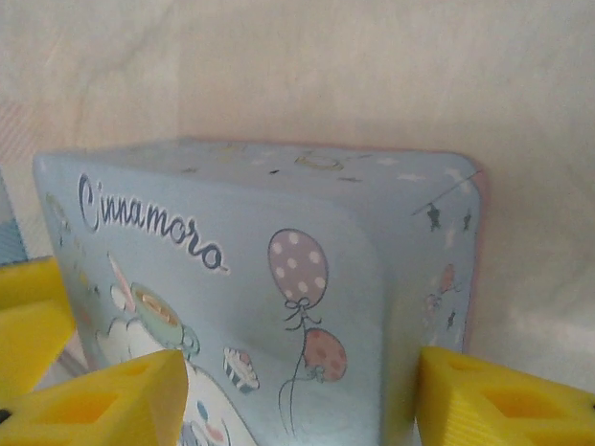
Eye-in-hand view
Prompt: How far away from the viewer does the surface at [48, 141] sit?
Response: approximately 34.9 centimeters

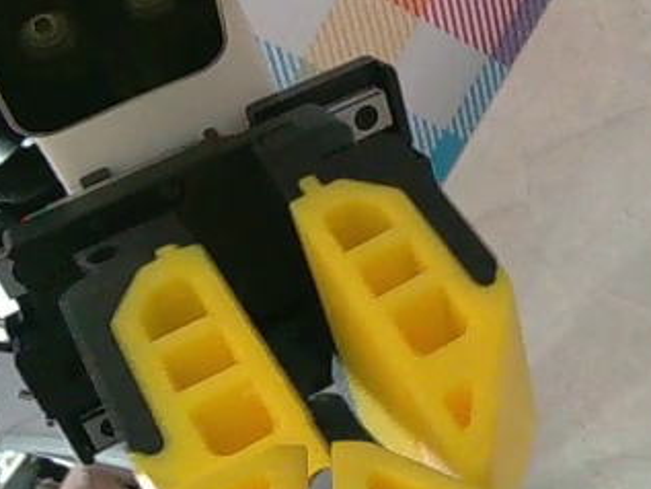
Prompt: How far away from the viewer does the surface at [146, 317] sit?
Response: approximately 13.7 centimeters

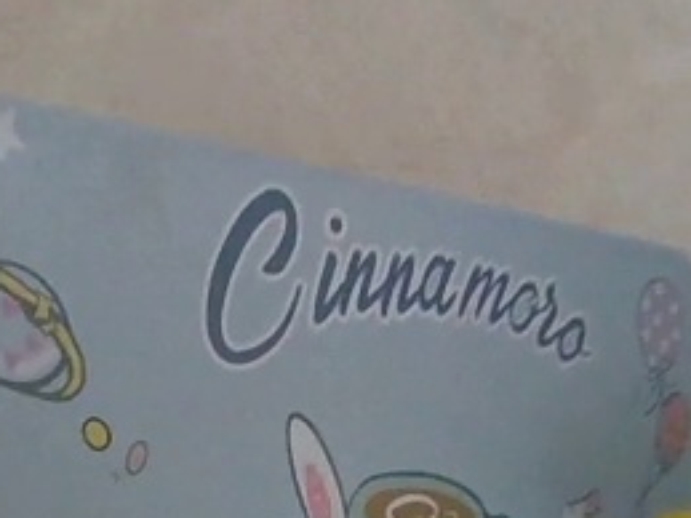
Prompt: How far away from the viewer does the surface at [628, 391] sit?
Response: approximately 19.4 centimeters

